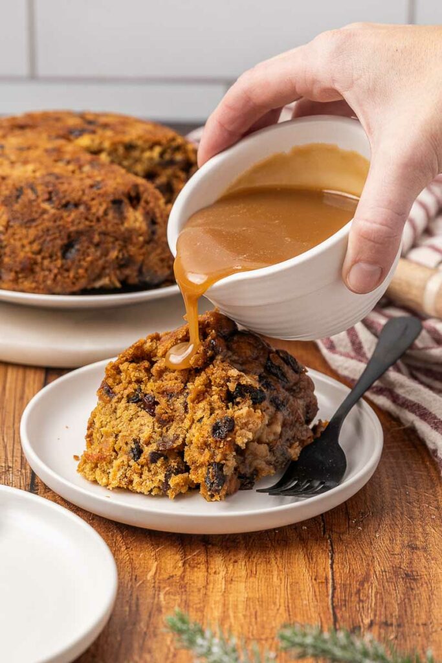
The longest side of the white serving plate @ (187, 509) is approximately 15.9 cm.
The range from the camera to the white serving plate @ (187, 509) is 57.0 cm.
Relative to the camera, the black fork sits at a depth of 60.9 cm.
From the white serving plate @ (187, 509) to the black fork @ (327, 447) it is 8.0 cm.
